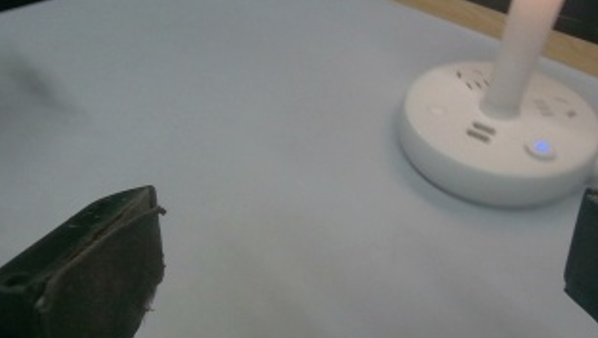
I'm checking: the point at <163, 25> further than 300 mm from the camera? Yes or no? Yes.
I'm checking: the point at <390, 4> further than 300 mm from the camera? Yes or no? Yes.
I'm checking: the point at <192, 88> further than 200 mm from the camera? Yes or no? Yes.
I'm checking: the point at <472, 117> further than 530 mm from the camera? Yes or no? No.
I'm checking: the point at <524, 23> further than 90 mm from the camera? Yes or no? Yes.
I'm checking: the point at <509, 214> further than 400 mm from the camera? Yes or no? No.
